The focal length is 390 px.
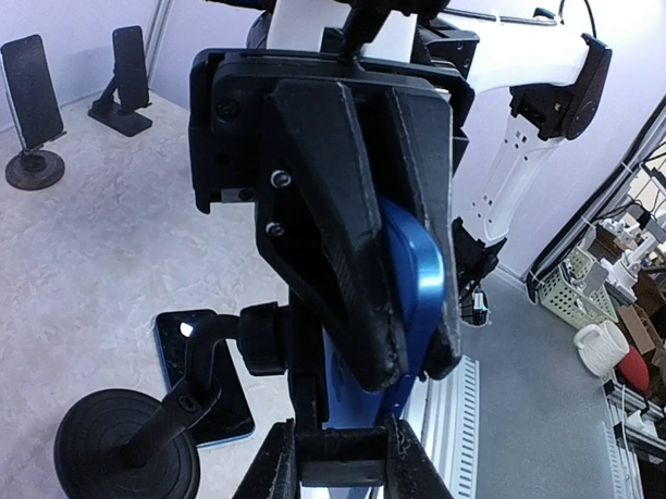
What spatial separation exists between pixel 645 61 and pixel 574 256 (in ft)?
1.929

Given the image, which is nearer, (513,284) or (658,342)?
(513,284)

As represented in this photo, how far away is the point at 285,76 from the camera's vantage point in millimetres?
98

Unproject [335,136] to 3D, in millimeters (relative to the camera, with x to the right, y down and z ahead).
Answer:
(1, -28, 91)

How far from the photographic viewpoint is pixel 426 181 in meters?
0.093

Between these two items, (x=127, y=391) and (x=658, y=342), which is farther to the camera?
(x=658, y=342)

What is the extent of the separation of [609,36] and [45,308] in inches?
37.02

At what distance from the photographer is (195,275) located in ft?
1.456

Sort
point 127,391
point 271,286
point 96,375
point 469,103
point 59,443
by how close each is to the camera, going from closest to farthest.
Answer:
1. point 469,103
2. point 59,443
3. point 127,391
4. point 96,375
5. point 271,286

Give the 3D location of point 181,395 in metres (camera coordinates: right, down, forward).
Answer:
(-0.070, 0.067, 0.159)

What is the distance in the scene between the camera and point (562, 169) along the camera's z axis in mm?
667

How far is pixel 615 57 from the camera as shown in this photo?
20.31 inches

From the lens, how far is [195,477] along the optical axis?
239 millimetres

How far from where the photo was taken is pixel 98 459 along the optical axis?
0.203m

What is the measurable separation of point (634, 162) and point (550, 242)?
0.863 ft

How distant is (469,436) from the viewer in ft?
1.419

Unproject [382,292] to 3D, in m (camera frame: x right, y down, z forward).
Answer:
(0.010, 0.009, 0.079)

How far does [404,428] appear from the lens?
0.082m

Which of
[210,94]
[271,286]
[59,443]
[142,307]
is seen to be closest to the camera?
[210,94]

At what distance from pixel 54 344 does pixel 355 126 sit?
0.364 meters

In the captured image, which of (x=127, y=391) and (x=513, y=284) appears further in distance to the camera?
(x=513, y=284)

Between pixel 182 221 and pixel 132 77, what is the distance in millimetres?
286

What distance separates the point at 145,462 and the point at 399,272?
24.4 cm
